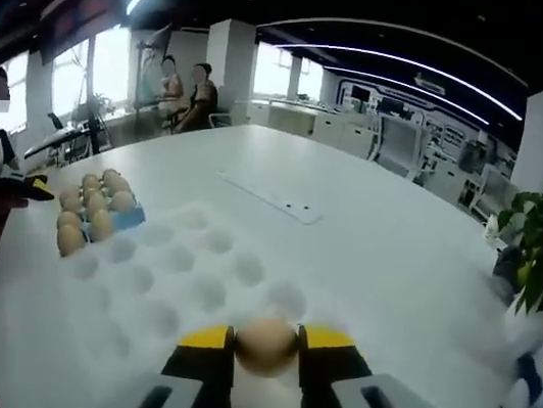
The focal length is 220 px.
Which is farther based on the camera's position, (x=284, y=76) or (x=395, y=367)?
(x=284, y=76)

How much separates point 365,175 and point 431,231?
0.985ft

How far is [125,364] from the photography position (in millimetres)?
101

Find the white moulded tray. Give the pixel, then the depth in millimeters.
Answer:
(156, 279), 182 millimeters

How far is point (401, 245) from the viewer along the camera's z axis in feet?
1.110

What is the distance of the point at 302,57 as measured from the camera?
17.711 ft

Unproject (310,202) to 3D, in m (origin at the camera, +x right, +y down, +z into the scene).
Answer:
(0.078, -0.003, 0.426)

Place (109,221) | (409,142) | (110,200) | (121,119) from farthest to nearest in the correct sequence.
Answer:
(121,119), (409,142), (110,200), (109,221)

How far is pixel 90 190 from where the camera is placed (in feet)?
0.852

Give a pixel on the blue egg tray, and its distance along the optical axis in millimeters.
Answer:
(130, 217), 256 millimeters

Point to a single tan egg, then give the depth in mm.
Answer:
(265, 345), 87 mm

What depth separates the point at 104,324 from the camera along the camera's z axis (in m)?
0.124

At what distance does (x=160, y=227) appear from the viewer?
9.93 inches

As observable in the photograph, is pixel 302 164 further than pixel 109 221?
Yes

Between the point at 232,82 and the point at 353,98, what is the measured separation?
3147 millimetres

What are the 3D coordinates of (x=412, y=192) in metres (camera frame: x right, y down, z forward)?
(0.472, -0.050, 0.609)

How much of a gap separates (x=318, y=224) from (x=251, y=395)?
0.951 ft

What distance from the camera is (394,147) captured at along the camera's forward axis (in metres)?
1.592

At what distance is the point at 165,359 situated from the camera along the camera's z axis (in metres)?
0.117

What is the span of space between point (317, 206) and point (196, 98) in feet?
6.890
